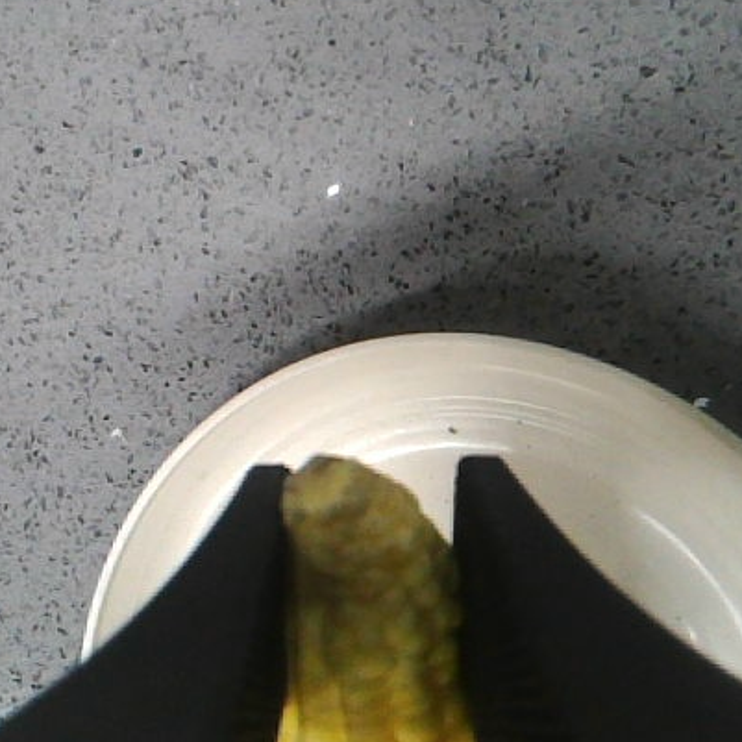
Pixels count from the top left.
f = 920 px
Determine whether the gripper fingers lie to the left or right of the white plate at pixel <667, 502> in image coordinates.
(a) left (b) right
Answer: a
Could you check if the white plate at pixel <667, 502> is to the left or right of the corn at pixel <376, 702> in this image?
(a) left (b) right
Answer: b
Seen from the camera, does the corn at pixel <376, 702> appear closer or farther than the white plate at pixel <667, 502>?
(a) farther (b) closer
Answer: b
